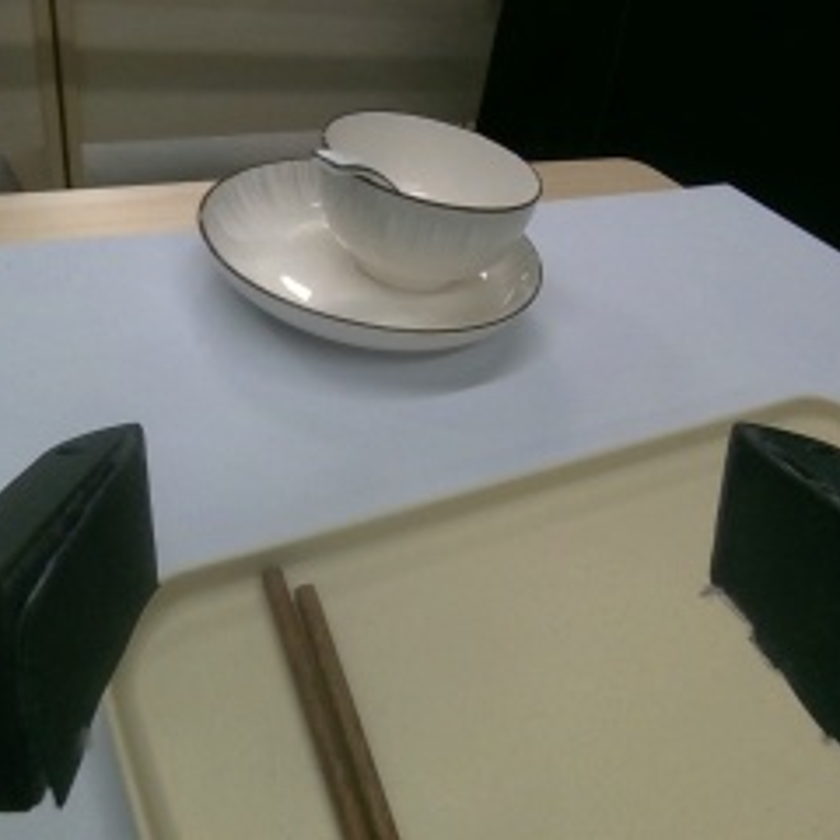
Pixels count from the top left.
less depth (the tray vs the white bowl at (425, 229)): tray
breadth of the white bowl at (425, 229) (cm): 10.1
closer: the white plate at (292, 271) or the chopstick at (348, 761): chopstick
